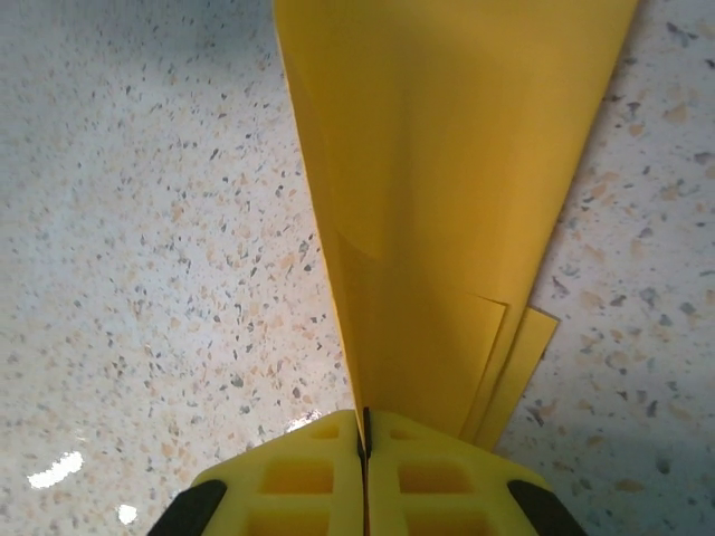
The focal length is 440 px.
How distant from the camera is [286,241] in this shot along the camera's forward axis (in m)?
0.124

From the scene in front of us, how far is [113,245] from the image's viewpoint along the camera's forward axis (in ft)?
0.544

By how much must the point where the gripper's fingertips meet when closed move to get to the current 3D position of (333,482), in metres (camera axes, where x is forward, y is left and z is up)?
(-0.030, 0.005, 0.004)

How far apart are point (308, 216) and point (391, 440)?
0.222ft

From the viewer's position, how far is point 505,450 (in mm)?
86

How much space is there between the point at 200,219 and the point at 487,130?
9.5 cm

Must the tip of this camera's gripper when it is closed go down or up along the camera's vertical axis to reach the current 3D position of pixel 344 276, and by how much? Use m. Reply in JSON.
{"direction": "up", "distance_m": 0.034}

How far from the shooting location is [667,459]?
0.240ft

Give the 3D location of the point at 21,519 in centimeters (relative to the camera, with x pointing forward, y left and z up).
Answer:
(15.6, 12.1, -8.9)

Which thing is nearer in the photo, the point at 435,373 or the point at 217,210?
the point at 435,373

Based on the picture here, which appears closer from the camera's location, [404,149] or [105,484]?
[404,149]

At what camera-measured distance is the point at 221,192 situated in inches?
5.60

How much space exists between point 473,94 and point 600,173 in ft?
0.109

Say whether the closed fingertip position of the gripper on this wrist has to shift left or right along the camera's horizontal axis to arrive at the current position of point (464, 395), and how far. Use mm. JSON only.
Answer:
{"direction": "right", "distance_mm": 20}

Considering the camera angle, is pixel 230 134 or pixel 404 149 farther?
pixel 230 134

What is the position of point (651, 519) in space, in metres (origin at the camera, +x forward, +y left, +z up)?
(0.073, -0.049, -0.041)

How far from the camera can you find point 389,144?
0.355 ft

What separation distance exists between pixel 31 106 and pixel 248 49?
0.158 m

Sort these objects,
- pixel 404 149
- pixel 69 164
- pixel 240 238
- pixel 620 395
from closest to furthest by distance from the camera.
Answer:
pixel 620 395
pixel 404 149
pixel 240 238
pixel 69 164

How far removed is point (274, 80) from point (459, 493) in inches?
5.09

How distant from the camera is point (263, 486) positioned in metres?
0.064

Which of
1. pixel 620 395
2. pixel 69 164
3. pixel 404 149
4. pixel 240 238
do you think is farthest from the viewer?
pixel 69 164

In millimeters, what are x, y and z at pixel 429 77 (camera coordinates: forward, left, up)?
(106, -17, 48)

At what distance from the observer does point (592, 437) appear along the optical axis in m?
0.079

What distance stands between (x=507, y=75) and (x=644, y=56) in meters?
0.027

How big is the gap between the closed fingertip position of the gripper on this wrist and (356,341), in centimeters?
2.1

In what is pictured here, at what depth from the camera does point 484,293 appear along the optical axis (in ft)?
0.302
